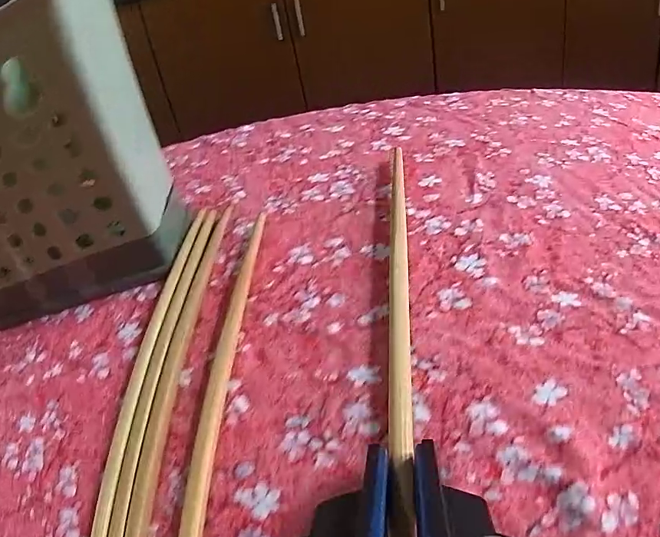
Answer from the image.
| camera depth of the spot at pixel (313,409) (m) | 0.147 |
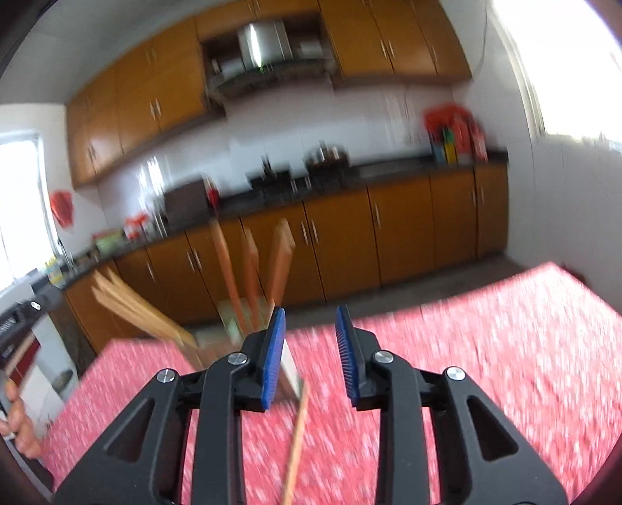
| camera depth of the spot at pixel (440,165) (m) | 1.420 |
